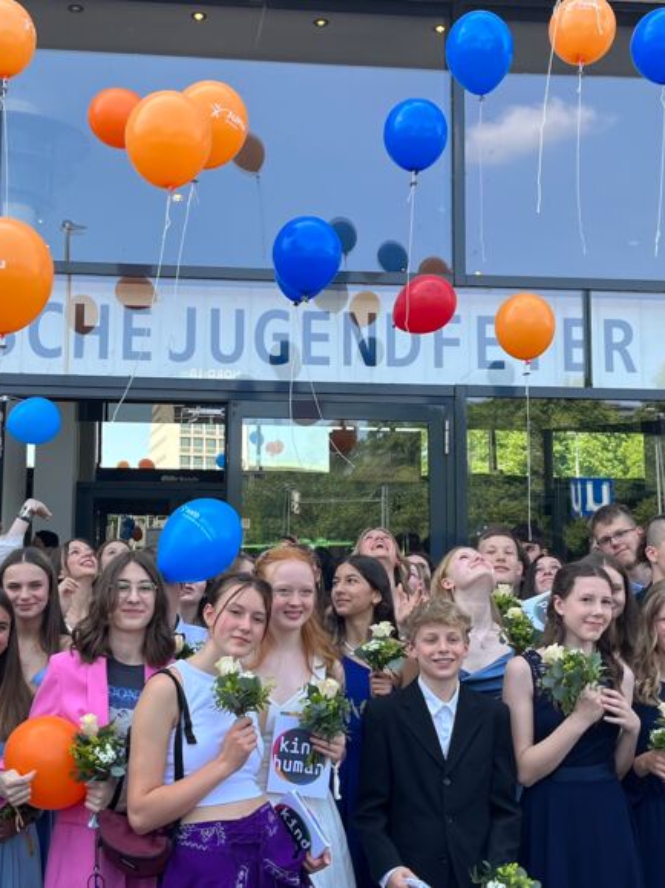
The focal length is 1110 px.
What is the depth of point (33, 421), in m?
7.13
